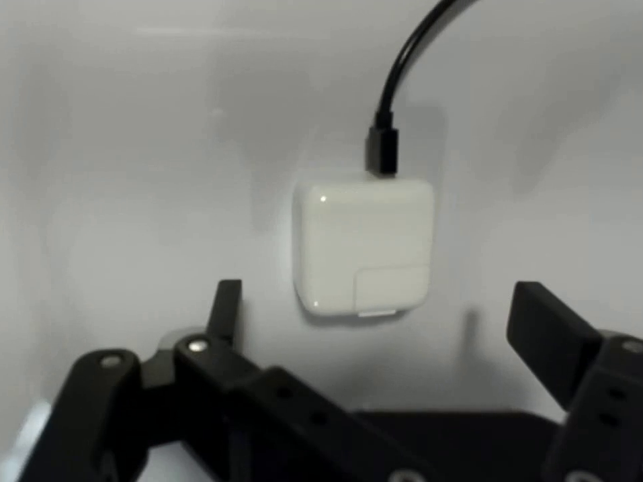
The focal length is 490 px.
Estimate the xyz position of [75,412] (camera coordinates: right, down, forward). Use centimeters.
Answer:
(-4.6, 3.2, 8.9)

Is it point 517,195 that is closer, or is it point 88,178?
point 88,178

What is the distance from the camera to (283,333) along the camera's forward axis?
0.661 feet

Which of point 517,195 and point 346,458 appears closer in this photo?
point 346,458

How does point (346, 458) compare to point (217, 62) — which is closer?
point (346, 458)

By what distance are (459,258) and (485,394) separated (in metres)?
0.069

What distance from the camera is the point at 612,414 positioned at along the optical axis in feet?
0.294

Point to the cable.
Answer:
(395, 76)

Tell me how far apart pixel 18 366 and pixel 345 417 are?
15.8cm

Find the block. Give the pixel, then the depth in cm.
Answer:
(365,248), 16.6 cm

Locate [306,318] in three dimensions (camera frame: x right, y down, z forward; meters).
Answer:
(-0.006, 0.032, 0.201)

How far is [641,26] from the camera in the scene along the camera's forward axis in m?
0.191

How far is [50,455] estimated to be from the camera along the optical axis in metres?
0.079

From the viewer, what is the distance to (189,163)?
0.570 feet

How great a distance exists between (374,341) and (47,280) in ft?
0.431

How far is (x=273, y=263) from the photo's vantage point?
0.191 meters

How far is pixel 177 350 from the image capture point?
0.111 meters

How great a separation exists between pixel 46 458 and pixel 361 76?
0.488 feet

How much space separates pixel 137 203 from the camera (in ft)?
0.572
